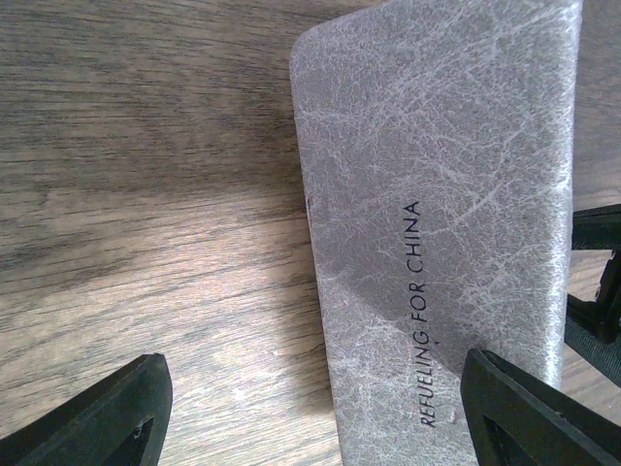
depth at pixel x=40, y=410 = 12 centimeters
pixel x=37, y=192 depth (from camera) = 11 centimeters
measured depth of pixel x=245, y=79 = 12 centimeters
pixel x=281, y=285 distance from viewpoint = 14 centimeters
